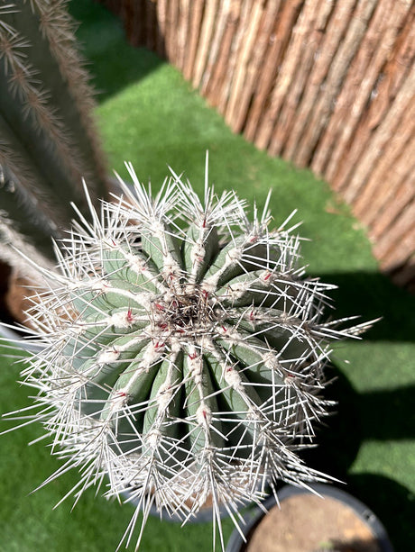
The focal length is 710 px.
Input: What's the depth to the cactus crown in inches? Roughly is fine.
Output: 20 in.
Input: Hey, how wide's the cactus crown in inches? Roughly is fine.
Output: Maybe 11 in.
